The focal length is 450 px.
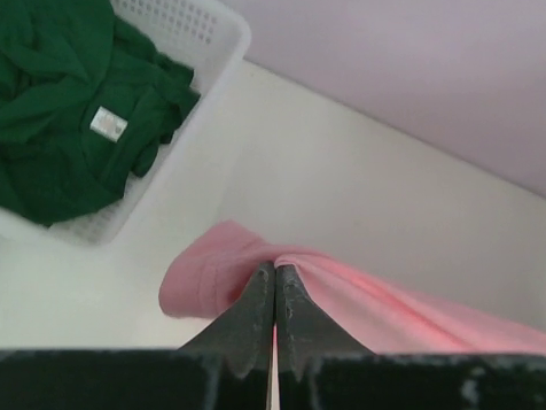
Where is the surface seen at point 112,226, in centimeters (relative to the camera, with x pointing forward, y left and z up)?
(49.8, 18.1, -2.4)

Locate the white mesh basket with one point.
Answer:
(203, 22)

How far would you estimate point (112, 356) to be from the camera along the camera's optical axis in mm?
34

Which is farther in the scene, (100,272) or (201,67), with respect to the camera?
(201,67)

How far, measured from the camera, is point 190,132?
0.463 metres

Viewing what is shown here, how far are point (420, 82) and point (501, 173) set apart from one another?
0.223 metres

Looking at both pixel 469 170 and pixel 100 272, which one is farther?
pixel 469 170

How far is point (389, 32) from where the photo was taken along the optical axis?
531 mm

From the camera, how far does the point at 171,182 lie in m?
0.539

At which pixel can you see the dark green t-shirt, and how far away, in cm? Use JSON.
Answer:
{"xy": [38, 102], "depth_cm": 47.5}

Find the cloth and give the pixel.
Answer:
[392, 309]

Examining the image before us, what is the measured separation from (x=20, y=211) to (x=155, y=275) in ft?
0.494

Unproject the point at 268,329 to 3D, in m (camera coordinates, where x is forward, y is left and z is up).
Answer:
(0.092, 0.001, -0.026)

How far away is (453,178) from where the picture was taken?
663mm

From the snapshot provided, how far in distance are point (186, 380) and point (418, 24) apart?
21.71 inches

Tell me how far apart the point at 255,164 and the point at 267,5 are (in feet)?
0.640

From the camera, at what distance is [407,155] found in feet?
2.152

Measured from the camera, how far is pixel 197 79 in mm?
592

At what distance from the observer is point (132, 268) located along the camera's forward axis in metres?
0.486

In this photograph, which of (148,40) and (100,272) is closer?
(100,272)
